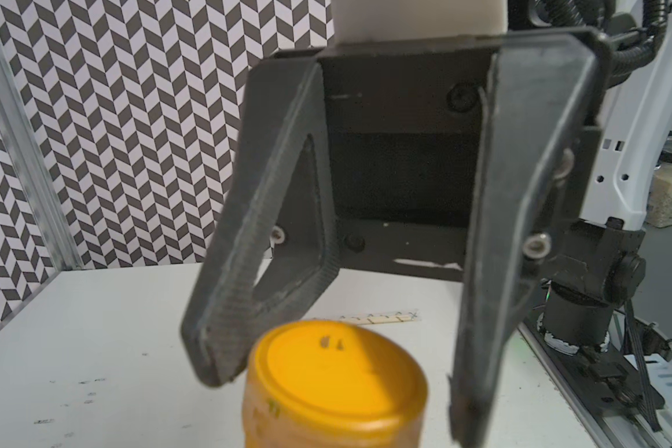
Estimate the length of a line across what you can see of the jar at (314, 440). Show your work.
Actual span: about 3.1 cm
Edge pixels: (245, 440), (419, 440)
Apparent span = 419 - 245 = 174 px
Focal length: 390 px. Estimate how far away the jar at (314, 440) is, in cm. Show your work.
Depth = focal length * actual span / apparent span = 390 * 3.1 / 174 = 6.9 cm
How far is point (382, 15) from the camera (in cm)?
11.2
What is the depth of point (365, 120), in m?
0.115
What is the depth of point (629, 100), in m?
0.330
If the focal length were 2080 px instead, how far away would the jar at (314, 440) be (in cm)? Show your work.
Depth = focal length * actual span / apparent span = 2080 * 3.1 / 174 = 37.1 cm
